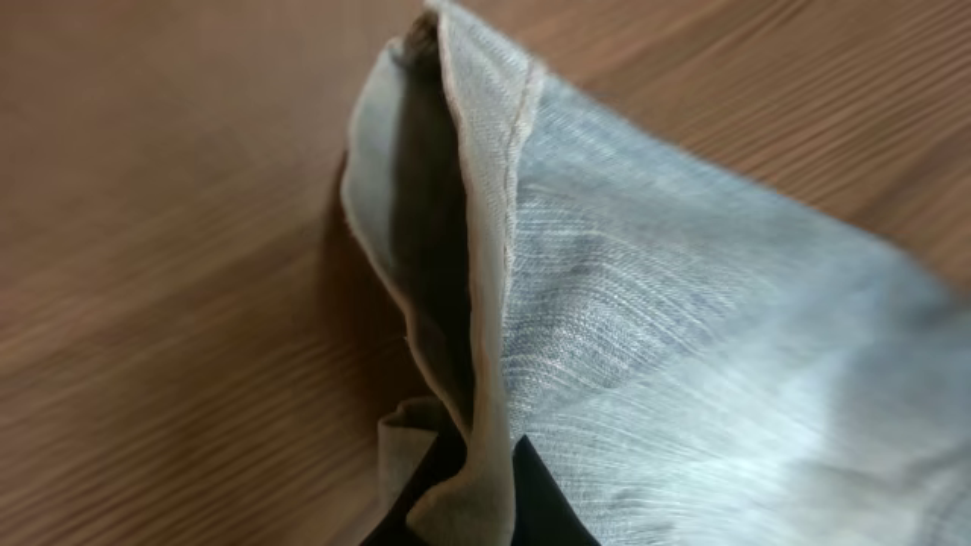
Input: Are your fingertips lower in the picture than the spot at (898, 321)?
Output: yes
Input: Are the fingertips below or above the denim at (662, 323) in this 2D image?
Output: below
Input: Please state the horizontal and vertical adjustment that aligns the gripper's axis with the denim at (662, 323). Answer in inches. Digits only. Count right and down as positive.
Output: +2.8, +1.3
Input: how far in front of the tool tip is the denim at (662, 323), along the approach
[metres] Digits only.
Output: 0.099
